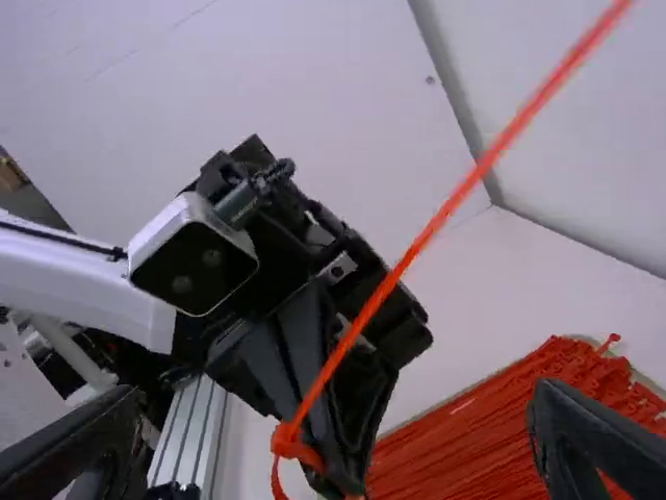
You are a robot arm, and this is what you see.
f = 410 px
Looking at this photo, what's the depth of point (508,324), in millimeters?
roughly 574 millimeters

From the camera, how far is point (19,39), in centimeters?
roughly 66.6 centimeters

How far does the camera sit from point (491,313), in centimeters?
roughly 61.0 centimeters

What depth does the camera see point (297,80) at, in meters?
roughly 0.751 meters

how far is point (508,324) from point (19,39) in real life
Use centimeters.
roughly 89.2 centimeters

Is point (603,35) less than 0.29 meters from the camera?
nope

